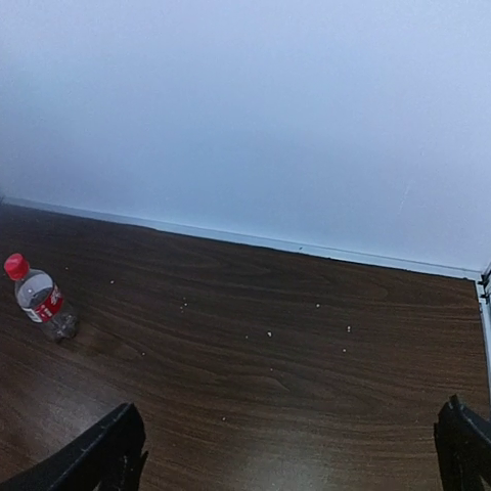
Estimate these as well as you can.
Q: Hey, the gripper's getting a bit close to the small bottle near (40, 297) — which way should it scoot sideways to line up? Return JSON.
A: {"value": "left"}
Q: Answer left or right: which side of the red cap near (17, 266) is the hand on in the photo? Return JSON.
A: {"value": "right"}
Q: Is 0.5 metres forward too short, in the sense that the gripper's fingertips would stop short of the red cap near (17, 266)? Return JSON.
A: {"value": false}
